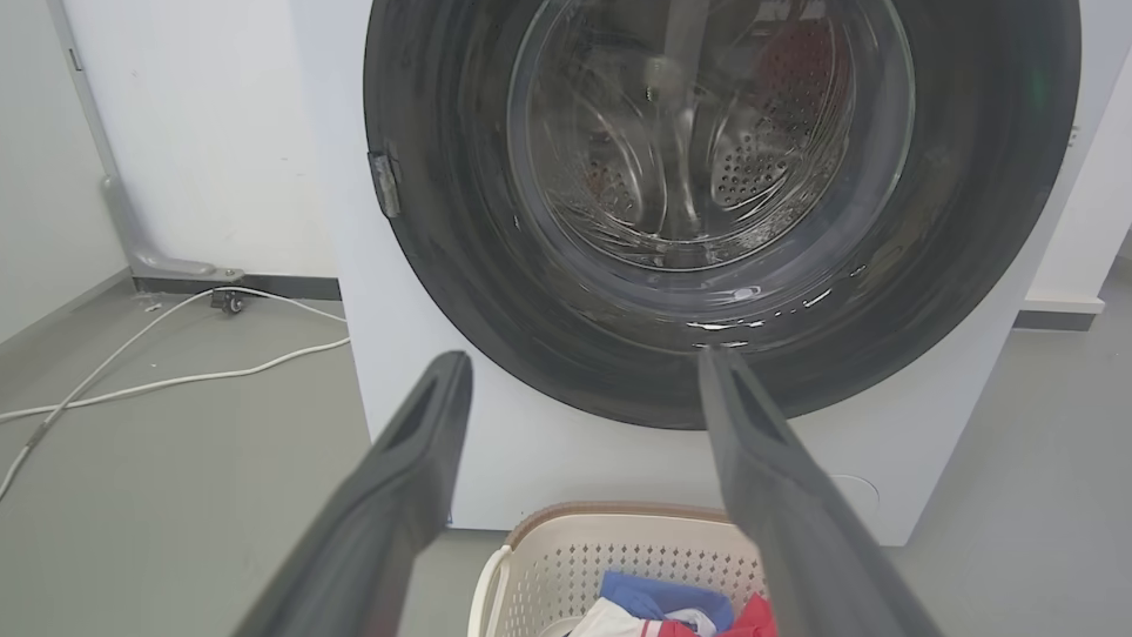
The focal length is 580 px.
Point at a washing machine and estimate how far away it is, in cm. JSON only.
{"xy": [692, 132], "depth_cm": 47.7}
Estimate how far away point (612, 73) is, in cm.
44.9
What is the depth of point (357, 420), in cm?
87.0
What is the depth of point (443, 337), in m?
0.529
